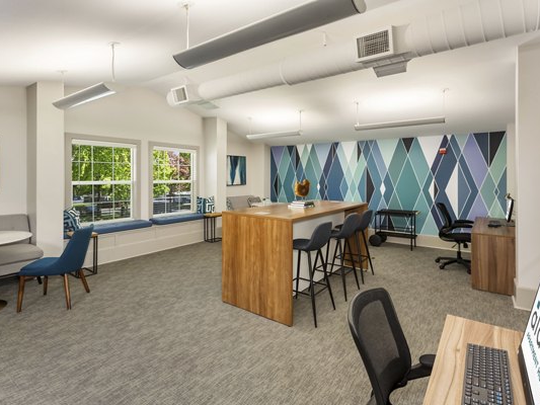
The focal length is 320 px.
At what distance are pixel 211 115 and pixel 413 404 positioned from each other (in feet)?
21.9

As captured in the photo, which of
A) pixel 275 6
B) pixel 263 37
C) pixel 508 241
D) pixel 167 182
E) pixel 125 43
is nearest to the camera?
pixel 263 37

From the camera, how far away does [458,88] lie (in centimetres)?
463

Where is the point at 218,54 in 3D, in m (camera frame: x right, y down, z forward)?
(-0.41, -1.18, 2.57)

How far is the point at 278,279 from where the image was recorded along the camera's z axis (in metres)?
3.29

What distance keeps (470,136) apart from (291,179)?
4307 millimetres

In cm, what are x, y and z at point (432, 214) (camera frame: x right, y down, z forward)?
(347, 25, 699)

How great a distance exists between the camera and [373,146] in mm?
7632

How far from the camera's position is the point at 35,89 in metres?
4.53

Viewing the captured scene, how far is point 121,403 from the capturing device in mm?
2101

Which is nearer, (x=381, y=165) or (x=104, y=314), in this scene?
(x=104, y=314)

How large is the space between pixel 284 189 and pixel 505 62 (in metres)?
6.01

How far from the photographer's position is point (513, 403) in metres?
1.01

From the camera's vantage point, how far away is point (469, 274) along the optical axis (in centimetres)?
492

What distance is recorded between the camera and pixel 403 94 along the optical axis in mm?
4983

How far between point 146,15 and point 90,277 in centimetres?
367

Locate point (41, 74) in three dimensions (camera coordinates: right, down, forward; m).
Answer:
(-2.93, -1.64, 4.13)

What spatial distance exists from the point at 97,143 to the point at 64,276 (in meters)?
2.86

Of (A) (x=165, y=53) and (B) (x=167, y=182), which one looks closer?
(A) (x=165, y=53)

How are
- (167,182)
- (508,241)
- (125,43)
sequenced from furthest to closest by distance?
1. (167,182)
2. (508,241)
3. (125,43)

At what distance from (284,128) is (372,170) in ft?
7.55

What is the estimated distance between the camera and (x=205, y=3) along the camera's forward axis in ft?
8.87
